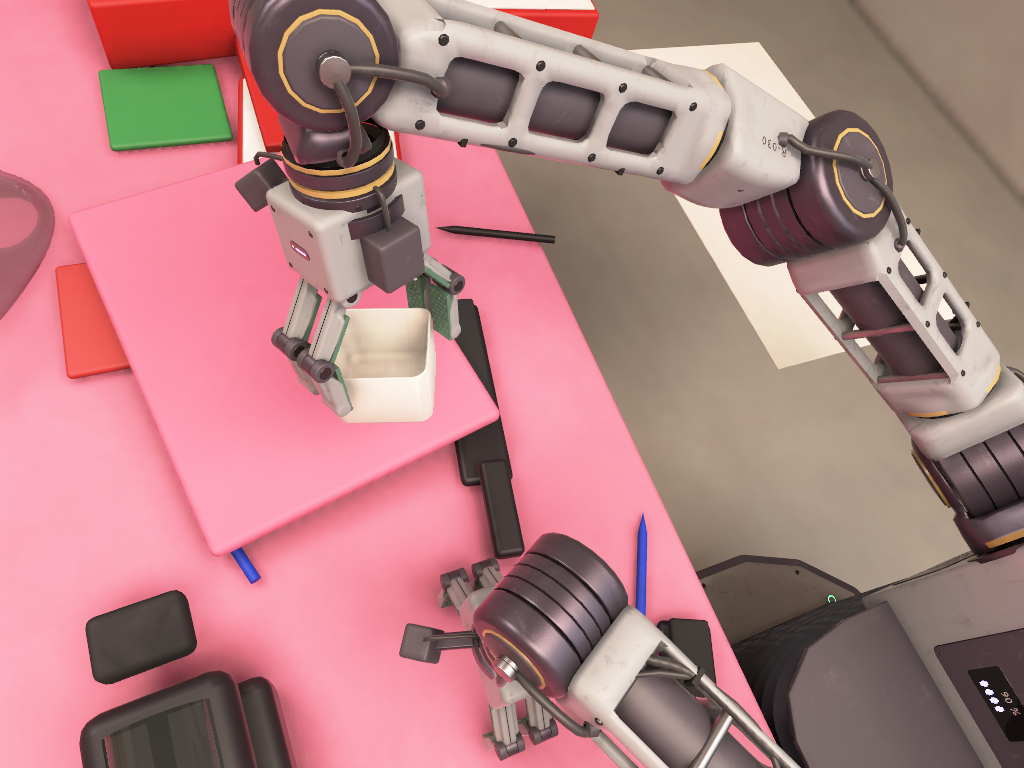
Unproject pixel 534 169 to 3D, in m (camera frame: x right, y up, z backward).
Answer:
(0.067, 0.635, -2.011)

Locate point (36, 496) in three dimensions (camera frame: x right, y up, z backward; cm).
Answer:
(-42.7, -10.1, -61.0)

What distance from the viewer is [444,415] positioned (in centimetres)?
68.6

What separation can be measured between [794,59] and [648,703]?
2.790 m

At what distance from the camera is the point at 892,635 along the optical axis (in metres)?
0.740

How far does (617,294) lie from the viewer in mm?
1846

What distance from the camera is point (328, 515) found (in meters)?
0.655

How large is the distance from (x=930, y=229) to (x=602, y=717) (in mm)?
2410

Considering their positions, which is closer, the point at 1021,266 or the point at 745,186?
the point at 745,186

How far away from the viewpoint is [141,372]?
25.81 inches

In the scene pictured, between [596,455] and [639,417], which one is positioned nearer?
[596,455]

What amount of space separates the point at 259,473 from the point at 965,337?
0.649 m

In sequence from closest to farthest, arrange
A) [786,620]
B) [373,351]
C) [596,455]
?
[373,351], [596,455], [786,620]

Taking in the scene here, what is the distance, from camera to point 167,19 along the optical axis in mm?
839

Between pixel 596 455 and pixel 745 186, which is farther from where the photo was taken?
pixel 596 455

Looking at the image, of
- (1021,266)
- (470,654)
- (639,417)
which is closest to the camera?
(470,654)

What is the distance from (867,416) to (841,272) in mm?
1443

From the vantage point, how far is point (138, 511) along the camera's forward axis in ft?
2.039

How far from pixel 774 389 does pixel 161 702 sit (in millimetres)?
1643

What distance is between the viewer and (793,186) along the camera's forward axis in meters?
0.508

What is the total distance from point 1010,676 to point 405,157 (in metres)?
0.878

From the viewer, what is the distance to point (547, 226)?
6.276 ft

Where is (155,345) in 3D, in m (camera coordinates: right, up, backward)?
(-0.352, 0.038, -0.670)
